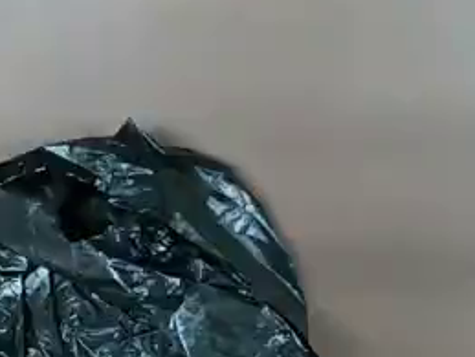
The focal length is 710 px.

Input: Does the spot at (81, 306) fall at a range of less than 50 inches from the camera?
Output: yes
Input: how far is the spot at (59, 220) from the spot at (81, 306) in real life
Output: 4.6 inches
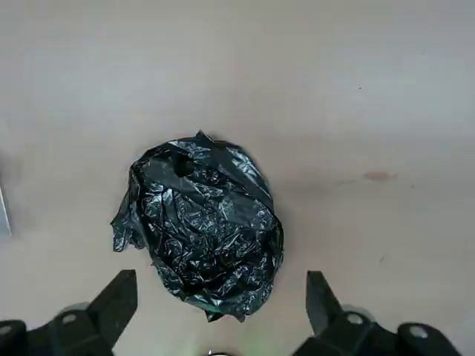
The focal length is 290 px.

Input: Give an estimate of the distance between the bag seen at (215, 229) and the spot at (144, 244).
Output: 6.3 inches
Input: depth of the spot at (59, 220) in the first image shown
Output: 19.6 inches
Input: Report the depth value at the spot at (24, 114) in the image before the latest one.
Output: 21.9 inches
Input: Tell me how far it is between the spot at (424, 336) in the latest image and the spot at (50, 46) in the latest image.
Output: 26.8 inches
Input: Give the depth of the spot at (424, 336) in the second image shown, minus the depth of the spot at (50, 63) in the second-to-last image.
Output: -18.3 inches
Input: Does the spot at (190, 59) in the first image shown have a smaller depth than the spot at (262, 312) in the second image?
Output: yes
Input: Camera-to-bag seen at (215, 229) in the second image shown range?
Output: 24.6 inches
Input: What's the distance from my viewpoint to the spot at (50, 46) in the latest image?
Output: 21.1 inches
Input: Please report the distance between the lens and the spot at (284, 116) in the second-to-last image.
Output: 22.6 inches
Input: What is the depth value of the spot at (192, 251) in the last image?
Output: 25.1 inches
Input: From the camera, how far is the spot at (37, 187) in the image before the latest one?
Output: 20.2 inches
